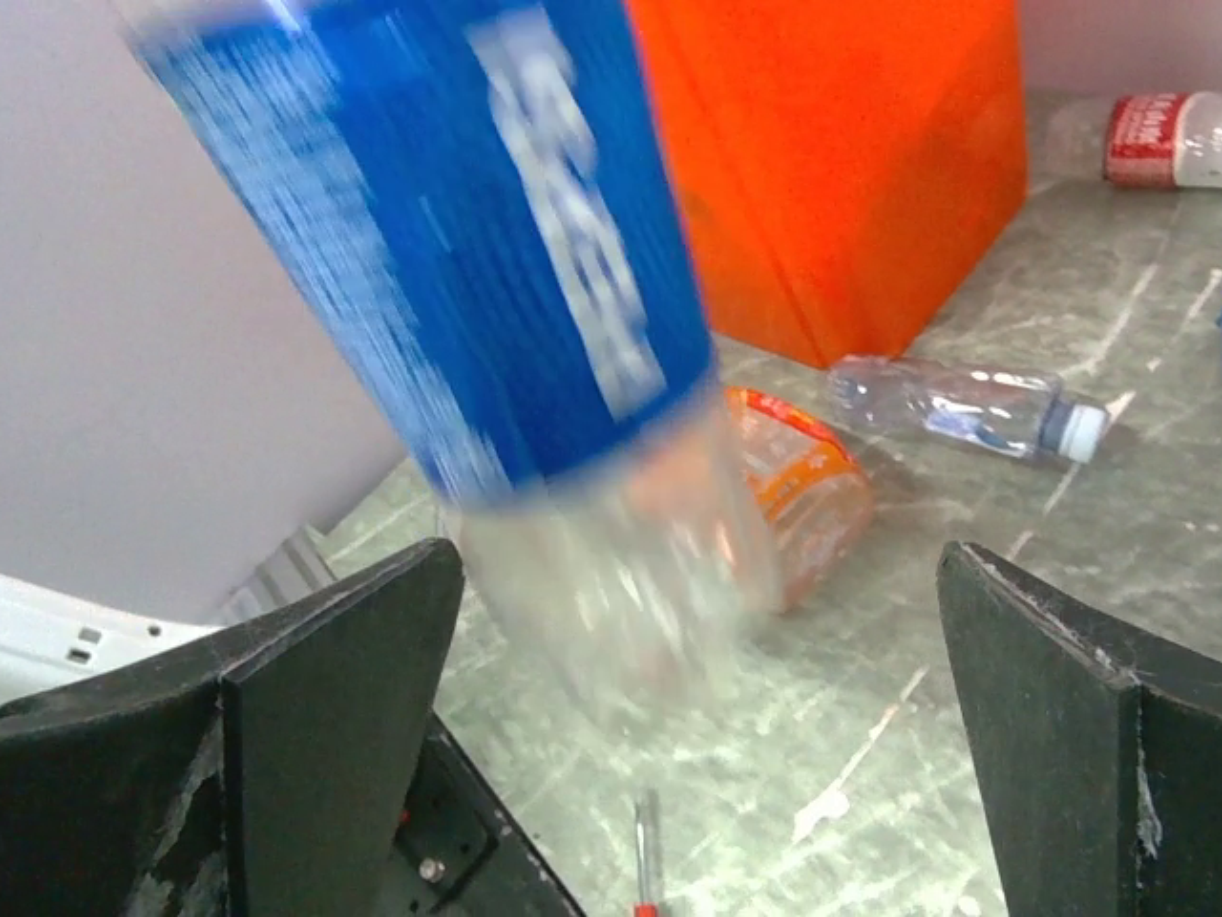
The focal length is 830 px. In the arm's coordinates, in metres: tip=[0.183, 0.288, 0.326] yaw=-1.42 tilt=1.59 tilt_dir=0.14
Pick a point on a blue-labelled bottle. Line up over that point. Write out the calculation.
Blue-labelled bottle: pixel (426, 128)
Spot straight below the gripper: (699, 558)
Gap right in the picture: about -0.001 m
Gap up in the picture: about 0.013 m
Picture right, in the arm's axes = (cos(yaw), sin(yaw)) = (cos(-1.42), sin(-1.42)) = (0.150, -0.989)
Picture up, in the arm's axes = (-sin(yaw), cos(yaw)) = (0.989, 0.150)
Move = gap right * picture right + gap up * picture up = -0.001 * (0.150, -0.989) + 0.013 * (0.989, 0.150) = (0.013, 0.003) m
Goal = tip + move = (0.183, 0.288) + (0.013, 0.003) = (0.196, 0.291) m
Length of the move = sqrt(0.013^2 + 0.003^2) = 0.013 m
Lined up before the move (within 0.02 m)? 0.013 < 0.02, so yes
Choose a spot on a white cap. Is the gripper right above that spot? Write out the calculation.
White cap: pixel (1089, 419)
Spot straight below the gripper: (699, 558)
Gap right in the picture: about 0.106 m
Gap up in the picture: about 0.237 m
Picture right, in the arm's axes = (cos(yaw), sin(yaw)) = (cos(-1.42), sin(-1.42)) = (0.150, -0.989)
Picture up, in the arm's axes = (-sin(yaw), cos(yaw)) = (0.989, 0.150)
Move = gap right * picture right + gap up * picture up = 0.106 * (0.150, -0.989) + 0.237 * (0.989, 0.150) = (0.250, -0.069) m
Goal = tip + move = (0.183, 0.288) + (0.250, -0.069) = (0.433, 0.219) m
Length of the move = sqrt(0.250^2 + (-0.069)^2) = 0.259 m
Lined up (within 0.02 m)? 0.259 >= 0.02, so no
